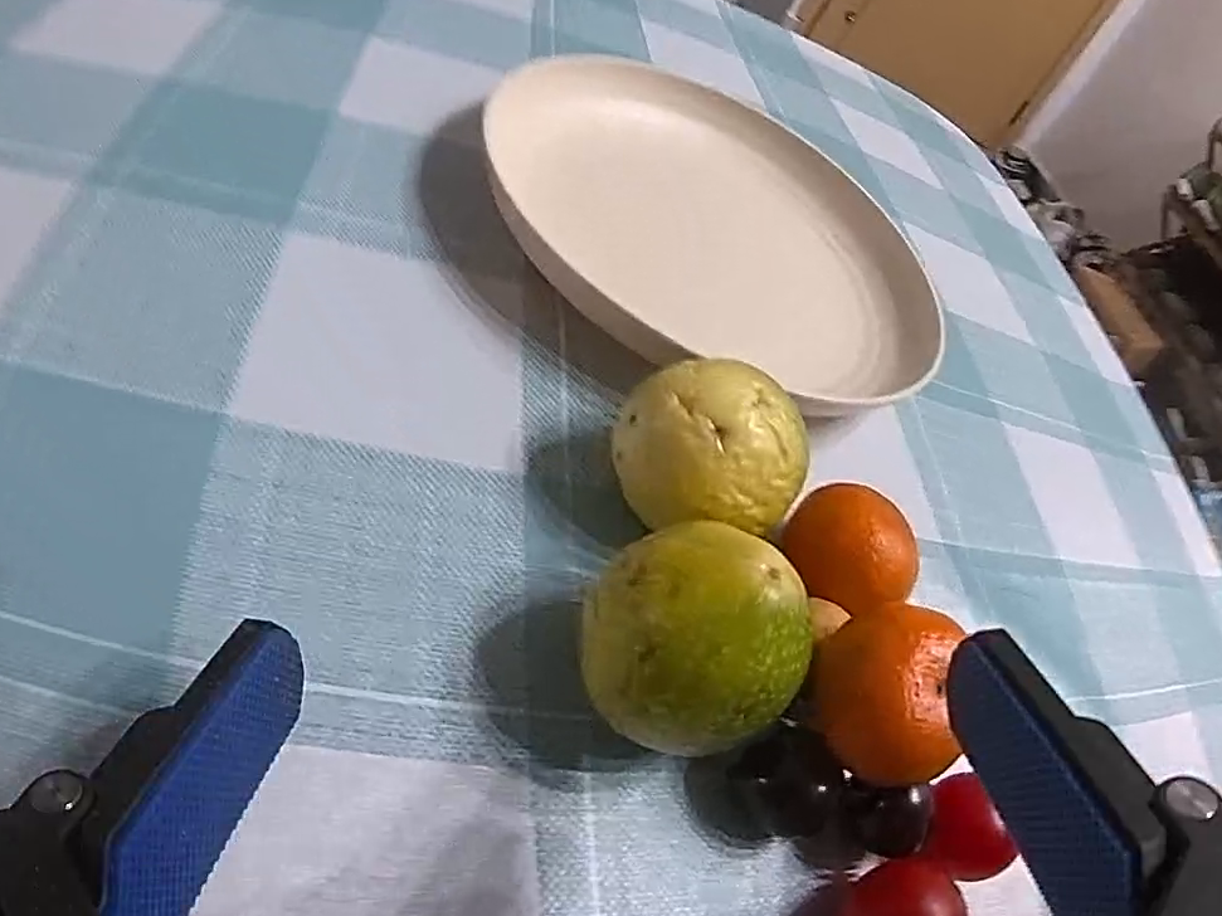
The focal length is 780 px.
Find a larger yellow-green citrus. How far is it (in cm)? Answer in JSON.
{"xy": [695, 629], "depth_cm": 13.7}
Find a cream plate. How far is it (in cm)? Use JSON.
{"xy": [675, 215], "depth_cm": 30.5}
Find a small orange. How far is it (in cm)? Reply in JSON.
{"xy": [877, 681], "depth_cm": 14.8}
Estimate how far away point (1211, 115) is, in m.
1.678
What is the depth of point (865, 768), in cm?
14.7
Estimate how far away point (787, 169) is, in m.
0.357
